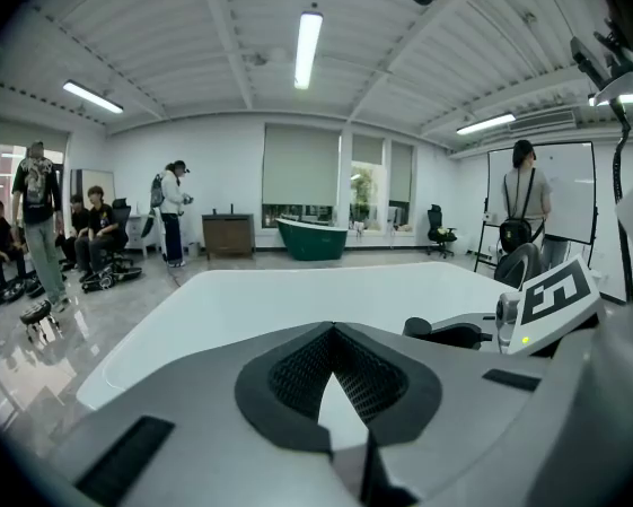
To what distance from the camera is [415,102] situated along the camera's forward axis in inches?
79.55

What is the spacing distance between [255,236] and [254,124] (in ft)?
7.233

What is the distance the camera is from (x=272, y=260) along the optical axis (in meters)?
2.843

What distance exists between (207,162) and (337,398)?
3.829 meters

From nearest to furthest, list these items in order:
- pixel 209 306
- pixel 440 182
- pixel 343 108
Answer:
pixel 209 306 → pixel 343 108 → pixel 440 182

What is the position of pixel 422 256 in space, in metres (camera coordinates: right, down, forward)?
(2.239, 0.100, 3.233)

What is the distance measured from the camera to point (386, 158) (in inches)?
128.65

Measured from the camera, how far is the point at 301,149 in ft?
10.058

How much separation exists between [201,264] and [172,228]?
0.708 m

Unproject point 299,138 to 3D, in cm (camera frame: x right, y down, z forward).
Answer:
(-37.3, -230.0, 299.4)

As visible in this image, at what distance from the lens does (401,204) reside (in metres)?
3.666

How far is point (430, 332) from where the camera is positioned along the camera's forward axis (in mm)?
152

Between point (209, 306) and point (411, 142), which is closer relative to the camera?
point (209, 306)

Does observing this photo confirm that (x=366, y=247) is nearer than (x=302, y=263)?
No

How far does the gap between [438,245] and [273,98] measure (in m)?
4.894

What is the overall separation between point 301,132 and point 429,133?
2.775m

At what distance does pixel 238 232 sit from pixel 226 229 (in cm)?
20.6

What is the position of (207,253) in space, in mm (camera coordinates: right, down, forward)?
(-1843, 22, 2646)

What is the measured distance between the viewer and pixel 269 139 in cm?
289.5

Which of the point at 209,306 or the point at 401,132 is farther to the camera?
the point at 401,132

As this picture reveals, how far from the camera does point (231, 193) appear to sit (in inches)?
117.57

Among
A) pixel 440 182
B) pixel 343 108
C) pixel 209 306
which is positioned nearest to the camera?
pixel 209 306

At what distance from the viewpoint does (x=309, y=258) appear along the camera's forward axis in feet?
9.518
